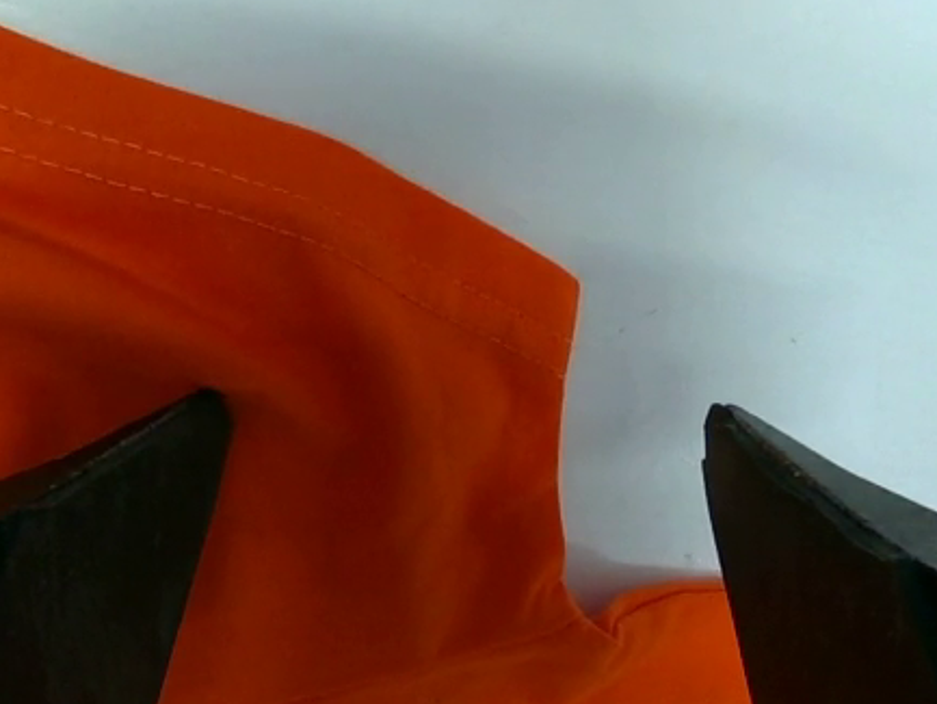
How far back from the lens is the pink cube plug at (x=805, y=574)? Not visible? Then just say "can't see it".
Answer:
can't see it
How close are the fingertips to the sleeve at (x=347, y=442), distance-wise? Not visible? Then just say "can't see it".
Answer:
Roughly 2.4 cm.
